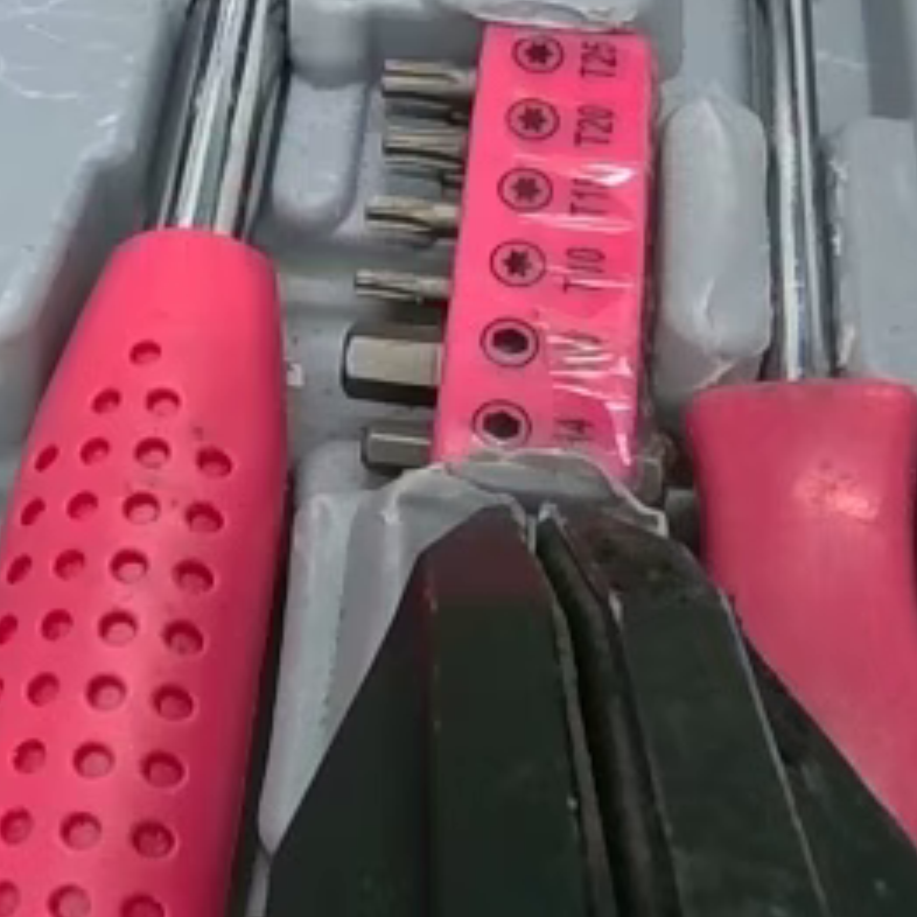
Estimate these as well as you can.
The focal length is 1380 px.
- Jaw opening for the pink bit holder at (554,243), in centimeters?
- 1.6 cm
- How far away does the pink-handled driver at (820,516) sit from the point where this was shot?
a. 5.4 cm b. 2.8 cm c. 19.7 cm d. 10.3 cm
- d.
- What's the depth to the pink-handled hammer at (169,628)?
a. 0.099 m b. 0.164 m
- a.
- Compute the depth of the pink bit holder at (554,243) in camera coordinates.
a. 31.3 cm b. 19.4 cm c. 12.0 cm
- c.
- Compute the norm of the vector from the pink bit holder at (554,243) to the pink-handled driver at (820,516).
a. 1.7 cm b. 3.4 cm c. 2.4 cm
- b.
